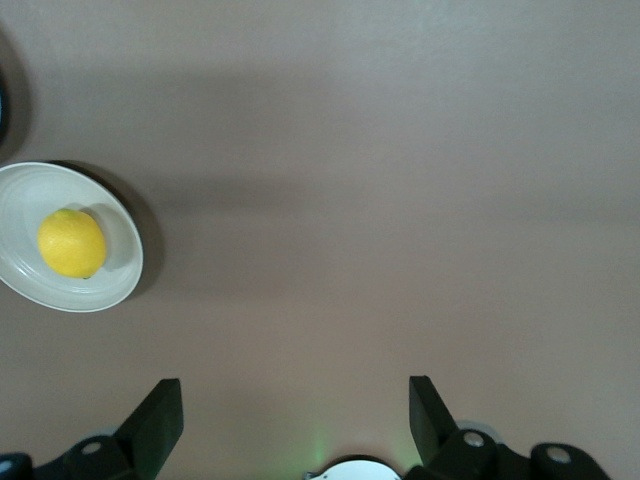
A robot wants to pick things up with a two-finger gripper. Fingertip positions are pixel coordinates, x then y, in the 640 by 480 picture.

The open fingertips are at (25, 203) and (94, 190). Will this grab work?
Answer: No

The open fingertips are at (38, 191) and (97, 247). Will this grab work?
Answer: No

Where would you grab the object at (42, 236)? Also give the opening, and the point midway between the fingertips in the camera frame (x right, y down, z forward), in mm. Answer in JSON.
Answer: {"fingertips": [[49, 208], [102, 272]], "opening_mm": 90, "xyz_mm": [-281, 0, 439]}

